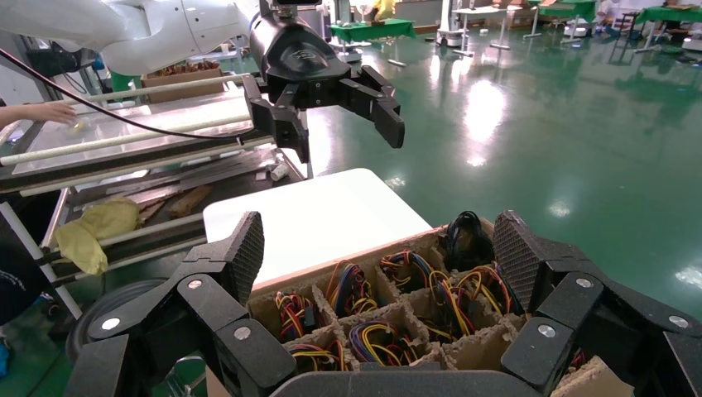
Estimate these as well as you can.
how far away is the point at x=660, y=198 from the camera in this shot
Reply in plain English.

The camera's distance to the point at x=660, y=198 comes out to 2.25 m.

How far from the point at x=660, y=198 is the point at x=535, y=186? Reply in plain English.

Between the point at x=535, y=186 and the point at x=660, y=198, the distance is 0.74 m.

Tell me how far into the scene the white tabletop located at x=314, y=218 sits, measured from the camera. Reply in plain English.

Looking through the camera, the white tabletop located at x=314, y=218 is about 1.03 m away.

